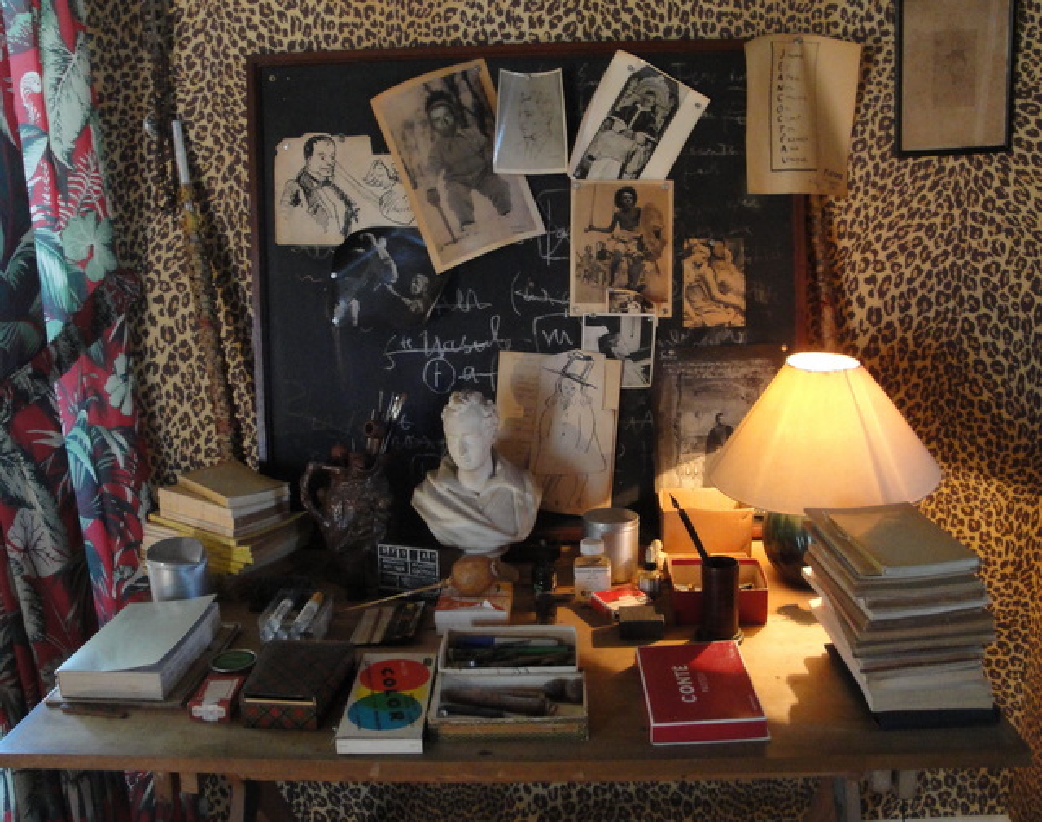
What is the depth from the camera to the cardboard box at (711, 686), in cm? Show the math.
Edges: (643, 696), (758, 696)
Real span across the line of sight ≈ 16.5 cm
Span in the image = 758 − 643 = 115 px
Focal length ≈ 910 px
Depth = focal length × real span / span in the image = 910 × 16.5 / 115 = 130.6 cm
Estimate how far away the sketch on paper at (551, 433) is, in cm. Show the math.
Edges: (570, 350), (570, 516)
Real span across the line of sight ≈ 33.7 cm
Span in the image = 516 − 350 = 166 px
Depth = focal length × real span / span in the image = 910 × 33.7 / 166 = 184.7 cm
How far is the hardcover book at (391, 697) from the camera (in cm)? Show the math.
Edges: (384, 653), (384, 754)
Real span across the line of sight ≈ 14.8 cm
Span in the image = 754 − 653 = 101 px
Depth = focal length × real span / span in the image = 910 × 14.8 / 101 = 133.3 cm
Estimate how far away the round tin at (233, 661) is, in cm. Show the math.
Edges: (211, 661), (256, 661)
Real span across the line of sight ≈ 7.1 cm
Span in the image = 256 − 211 = 45 px
Depth = focal length × real span / span in the image = 910 × 7.1 / 45 = 143.6 cm
